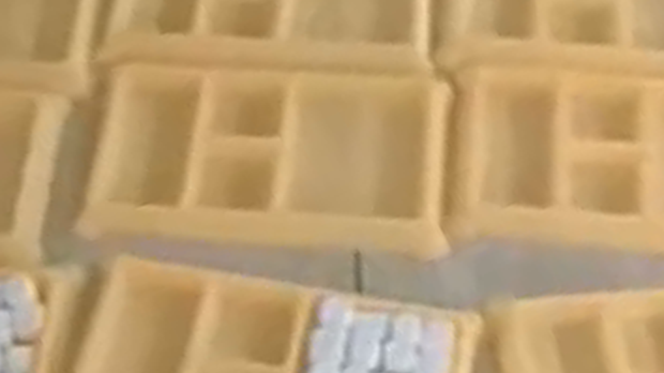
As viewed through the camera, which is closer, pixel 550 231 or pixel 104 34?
pixel 550 231

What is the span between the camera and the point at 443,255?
491mm

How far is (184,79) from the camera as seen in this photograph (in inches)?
20.54

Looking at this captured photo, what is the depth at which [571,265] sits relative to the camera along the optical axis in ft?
1.59

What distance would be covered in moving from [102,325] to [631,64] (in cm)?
22.5

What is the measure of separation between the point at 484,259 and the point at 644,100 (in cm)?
9.1

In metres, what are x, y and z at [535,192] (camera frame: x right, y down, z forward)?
(0.076, 0.002, 0.496)

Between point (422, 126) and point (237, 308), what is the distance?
0.10m

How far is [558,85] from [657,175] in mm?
52

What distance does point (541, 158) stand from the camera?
19.86 inches

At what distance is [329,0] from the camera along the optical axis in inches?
21.56

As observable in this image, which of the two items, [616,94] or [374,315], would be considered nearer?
[374,315]

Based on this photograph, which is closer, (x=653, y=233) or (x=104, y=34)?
(x=653, y=233)

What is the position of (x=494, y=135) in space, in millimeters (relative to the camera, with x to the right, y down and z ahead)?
(63, -20, 512)

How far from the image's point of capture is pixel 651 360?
45.4cm

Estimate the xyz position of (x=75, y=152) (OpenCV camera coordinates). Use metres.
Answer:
(-0.100, -0.013, 0.523)

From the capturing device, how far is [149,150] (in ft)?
1.66

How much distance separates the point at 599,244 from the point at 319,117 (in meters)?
0.12

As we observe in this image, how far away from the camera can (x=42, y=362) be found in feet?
1.51

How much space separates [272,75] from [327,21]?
45mm

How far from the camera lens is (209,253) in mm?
491
